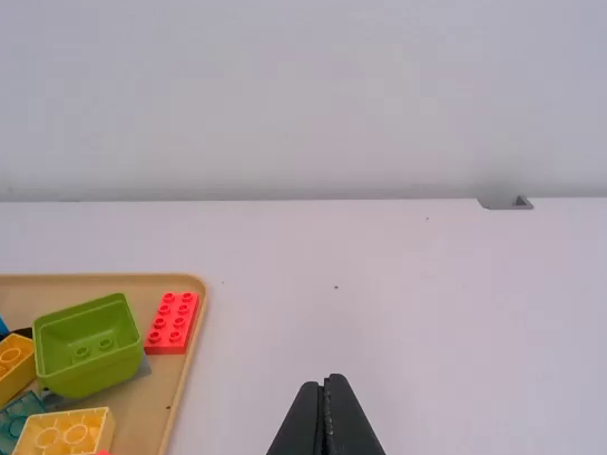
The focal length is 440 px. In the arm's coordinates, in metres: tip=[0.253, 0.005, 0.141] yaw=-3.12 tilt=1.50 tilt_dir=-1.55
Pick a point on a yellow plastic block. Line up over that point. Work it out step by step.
Yellow plastic block: pixel (57, 443)
Spot straight below the gripper: below the picture
Gap right in the picture ≈ -0.159 m
Gap up in the picture ≈ 0.098 m
Picture right, in the arm's axes = (cos(yaw), sin(yaw)) = (cos(-3.12), sin(-3.12)) = (-1.000, -0.022)
Picture up, in the arm's axes = (-sin(yaw), cos(yaw)) = (0.022, -1.000)
Move = gap right · picture right + gap up · picture up = -0.159 · (-1.000, -0.022) + 0.098 · (0.022, -1.000) = (0.161, -0.095) m
New position = tip + move = (0.253, 0.005) + (0.161, -0.095) = (0.414, -0.090) m
Length of the move = √(0.161² + (-0.095)²) = 0.187 m
Lined up to begin with (within 0.02 m)? 0.187 ≥ 0.02, so no
